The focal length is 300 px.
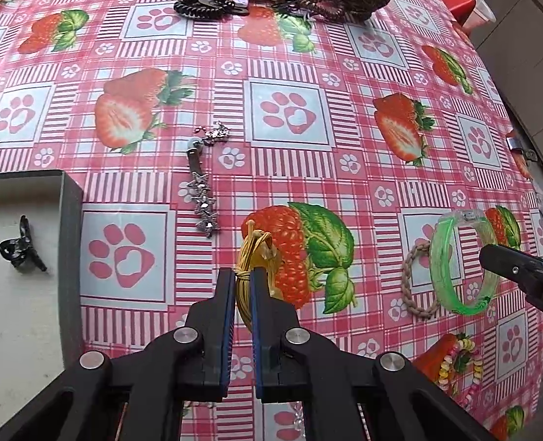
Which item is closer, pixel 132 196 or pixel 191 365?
pixel 191 365

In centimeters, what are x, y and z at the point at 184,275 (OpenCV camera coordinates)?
(-5.9, 3.8, 19.8)

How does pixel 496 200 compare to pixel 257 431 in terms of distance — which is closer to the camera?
pixel 257 431

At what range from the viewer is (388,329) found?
0.717 ft

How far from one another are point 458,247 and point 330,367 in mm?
249

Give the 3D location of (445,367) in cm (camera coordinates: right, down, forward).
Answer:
(15.7, 13.2, 21.4)

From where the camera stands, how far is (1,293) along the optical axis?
15.3 centimetres

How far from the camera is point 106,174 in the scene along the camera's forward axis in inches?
7.98

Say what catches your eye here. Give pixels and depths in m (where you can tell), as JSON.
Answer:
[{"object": "yellow cord bracelet", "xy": [253, 251]}, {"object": "bangle", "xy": [444, 266]}, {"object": "star hair clip", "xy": [204, 202], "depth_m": 0.207}, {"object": "black coil tie", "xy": [201, 6]}, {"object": "grey jewelry box", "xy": [71, 236], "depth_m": 0.169}]

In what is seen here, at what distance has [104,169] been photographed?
203 mm

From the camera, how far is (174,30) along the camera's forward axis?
25.4cm

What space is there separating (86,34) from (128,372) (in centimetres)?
33.1

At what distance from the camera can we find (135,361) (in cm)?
7.1

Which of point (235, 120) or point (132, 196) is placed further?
point (235, 120)

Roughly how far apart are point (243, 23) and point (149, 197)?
8.58 inches

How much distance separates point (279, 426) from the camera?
0.183m

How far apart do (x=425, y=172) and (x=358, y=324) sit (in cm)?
16.0

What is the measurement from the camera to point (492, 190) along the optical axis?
29.2 cm
